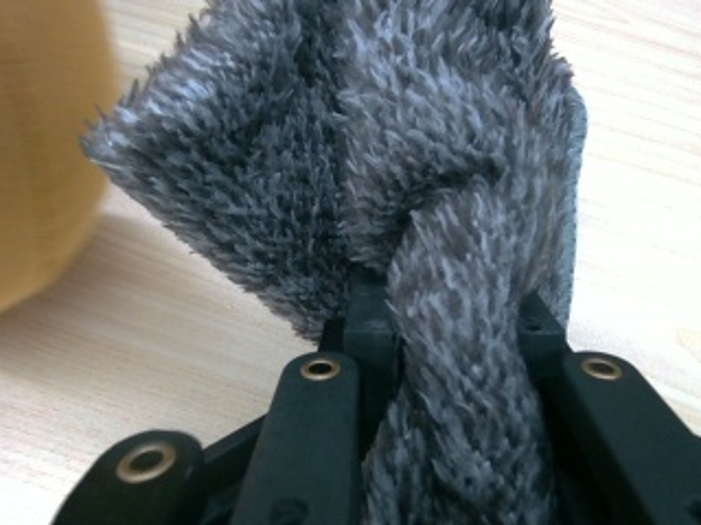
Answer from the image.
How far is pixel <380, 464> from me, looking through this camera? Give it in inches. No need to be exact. 3
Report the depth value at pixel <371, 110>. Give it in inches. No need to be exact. 3
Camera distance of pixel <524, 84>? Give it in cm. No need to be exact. 8
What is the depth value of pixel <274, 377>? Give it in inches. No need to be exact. 6
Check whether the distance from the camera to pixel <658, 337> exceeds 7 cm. Yep
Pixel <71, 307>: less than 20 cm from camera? Yep
